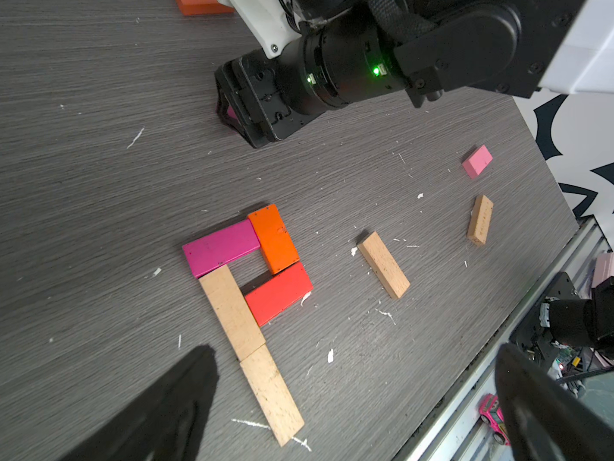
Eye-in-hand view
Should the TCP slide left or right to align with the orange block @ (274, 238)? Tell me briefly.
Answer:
The answer is left.
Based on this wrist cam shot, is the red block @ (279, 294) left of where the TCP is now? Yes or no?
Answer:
yes
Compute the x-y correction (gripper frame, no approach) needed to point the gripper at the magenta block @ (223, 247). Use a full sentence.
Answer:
The gripper should go 11.4 cm to the left and 6.6 cm down.
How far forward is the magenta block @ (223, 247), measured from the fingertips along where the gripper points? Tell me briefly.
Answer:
15.3 cm or so.
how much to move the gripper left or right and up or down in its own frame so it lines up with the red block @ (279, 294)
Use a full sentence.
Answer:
It's 6.6 cm to the left and 11.0 cm down in the gripper's frame.
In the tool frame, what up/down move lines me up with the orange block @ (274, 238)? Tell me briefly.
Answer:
Go 7.3 cm down.
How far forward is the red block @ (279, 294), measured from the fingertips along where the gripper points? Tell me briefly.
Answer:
The red block @ (279, 294) is 14.4 cm ahead.
